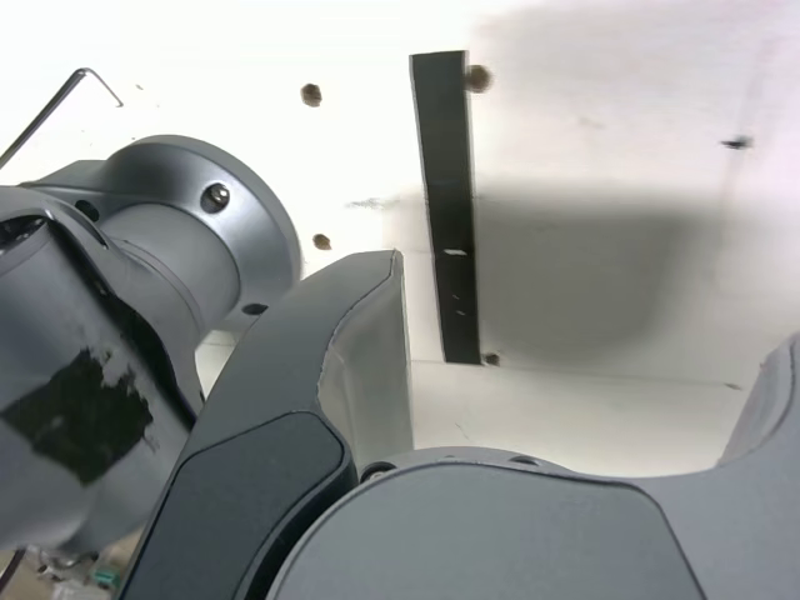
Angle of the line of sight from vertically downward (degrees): 40 deg
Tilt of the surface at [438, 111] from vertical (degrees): 90 deg
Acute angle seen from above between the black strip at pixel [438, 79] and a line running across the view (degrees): 82 deg
